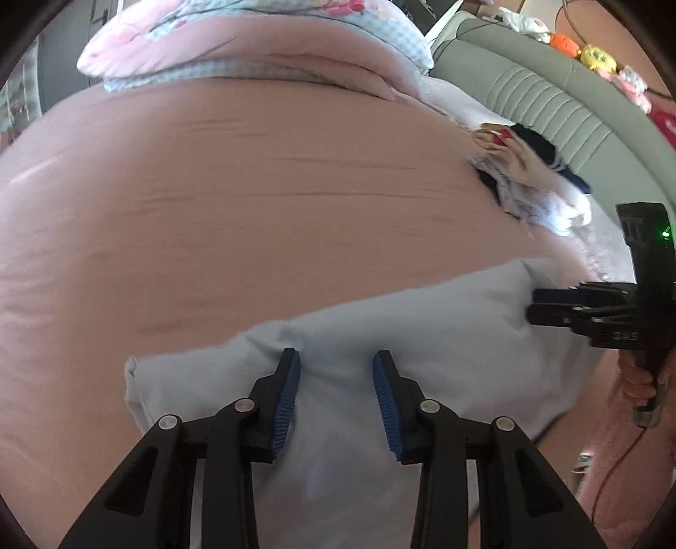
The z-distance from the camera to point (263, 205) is 17.2 cm.
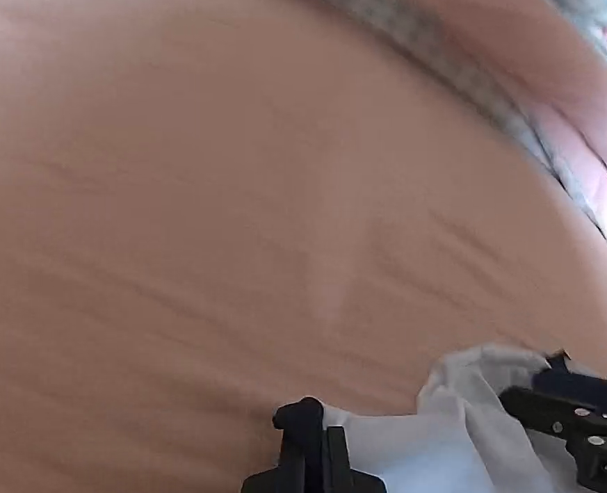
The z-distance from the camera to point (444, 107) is 43.4 cm.
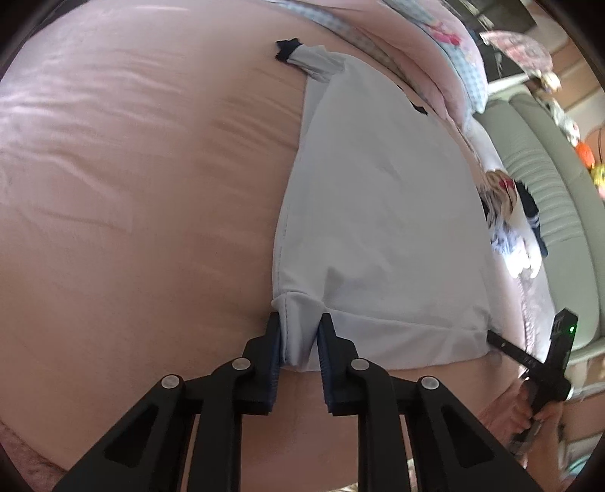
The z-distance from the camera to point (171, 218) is 12.7 cm.
